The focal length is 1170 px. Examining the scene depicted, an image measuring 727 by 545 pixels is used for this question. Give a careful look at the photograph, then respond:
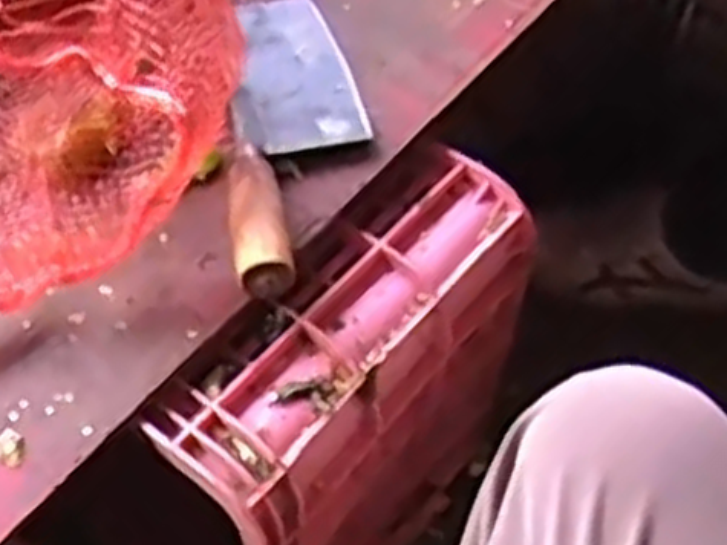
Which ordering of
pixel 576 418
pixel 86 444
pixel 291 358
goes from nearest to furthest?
pixel 576 418 → pixel 86 444 → pixel 291 358

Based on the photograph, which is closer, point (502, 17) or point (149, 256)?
point (149, 256)

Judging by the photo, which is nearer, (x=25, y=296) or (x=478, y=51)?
(x=25, y=296)

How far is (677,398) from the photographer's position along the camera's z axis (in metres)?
0.503

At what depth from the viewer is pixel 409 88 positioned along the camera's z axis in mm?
741

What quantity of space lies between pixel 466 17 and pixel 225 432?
33.8cm

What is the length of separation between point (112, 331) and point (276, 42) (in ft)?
0.788

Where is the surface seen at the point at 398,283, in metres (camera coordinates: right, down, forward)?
(0.020, 0.007, 0.676)

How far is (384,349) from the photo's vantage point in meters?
0.655

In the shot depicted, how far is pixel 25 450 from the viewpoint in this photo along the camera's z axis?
0.574 meters

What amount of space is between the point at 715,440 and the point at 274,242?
0.796 ft

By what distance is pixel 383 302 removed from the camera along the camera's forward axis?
2.192 feet

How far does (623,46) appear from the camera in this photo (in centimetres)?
103.3

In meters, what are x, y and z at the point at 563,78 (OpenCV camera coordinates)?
(0.177, -0.172, 1.059)

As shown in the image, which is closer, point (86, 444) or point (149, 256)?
point (86, 444)

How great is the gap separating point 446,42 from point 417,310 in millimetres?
196

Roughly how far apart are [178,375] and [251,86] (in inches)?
8.18

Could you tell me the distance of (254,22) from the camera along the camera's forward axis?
0.762 metres

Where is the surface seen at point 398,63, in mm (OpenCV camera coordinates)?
(22, -135, 759)

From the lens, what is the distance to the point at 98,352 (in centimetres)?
61.2

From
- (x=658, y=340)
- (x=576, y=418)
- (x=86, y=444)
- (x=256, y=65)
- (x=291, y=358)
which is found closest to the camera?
(x=576, y=418)

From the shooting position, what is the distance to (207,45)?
0.665 m

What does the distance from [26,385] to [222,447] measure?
0.354ft
